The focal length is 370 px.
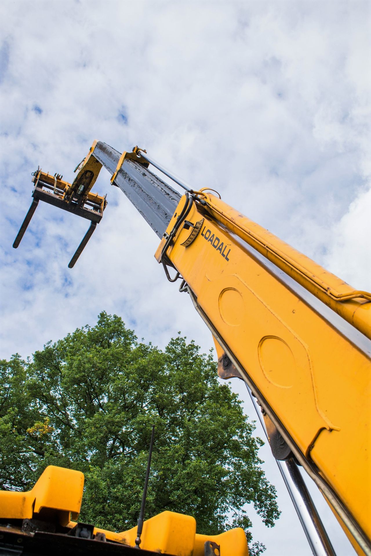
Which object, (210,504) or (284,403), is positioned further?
(210,504)

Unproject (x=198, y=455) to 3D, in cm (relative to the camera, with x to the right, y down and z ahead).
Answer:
(44, 582, 1207)

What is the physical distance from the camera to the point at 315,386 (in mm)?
2066

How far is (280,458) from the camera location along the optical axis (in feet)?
8.26

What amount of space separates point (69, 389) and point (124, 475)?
4.70 m

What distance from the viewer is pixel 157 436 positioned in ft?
40.7

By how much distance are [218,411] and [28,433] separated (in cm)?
694

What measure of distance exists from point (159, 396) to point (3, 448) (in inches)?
205

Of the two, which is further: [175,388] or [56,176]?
[175,388]

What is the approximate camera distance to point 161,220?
4656 millimetres

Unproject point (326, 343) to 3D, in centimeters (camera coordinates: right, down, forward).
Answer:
(81, 38, 213)

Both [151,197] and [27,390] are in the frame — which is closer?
[151,197]

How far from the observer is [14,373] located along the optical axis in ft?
50.8

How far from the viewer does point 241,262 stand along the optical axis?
302 cm

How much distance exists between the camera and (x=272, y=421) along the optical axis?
7.87 ft

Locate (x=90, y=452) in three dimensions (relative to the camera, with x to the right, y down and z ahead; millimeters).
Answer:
(-3152, 5790, 12164)

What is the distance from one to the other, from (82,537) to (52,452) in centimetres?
1104

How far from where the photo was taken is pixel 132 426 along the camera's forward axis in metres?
12.2

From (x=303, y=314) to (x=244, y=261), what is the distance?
2.59 ft

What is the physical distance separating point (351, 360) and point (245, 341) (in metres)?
0.84

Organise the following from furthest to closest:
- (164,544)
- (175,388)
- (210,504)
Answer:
(175,388), (210,504), (164,544)

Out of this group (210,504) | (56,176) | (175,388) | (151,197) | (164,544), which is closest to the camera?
(164,544)

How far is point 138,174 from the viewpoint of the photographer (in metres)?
5.72
